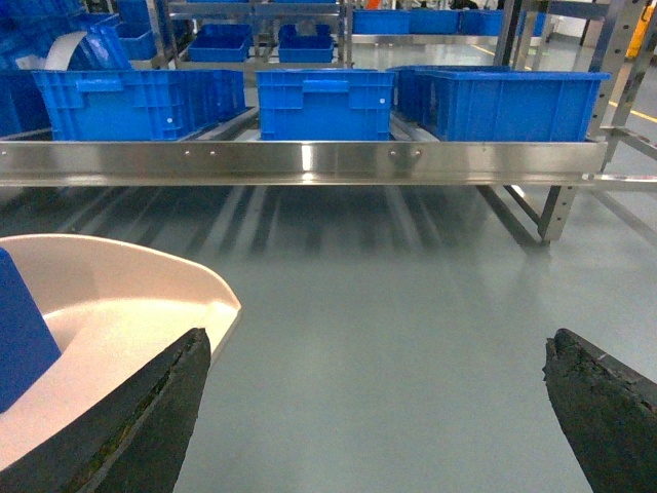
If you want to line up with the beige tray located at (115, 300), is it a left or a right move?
left
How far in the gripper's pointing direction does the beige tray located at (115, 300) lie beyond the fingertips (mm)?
150
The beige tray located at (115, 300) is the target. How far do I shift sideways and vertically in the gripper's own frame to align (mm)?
left by 167 and down by 102
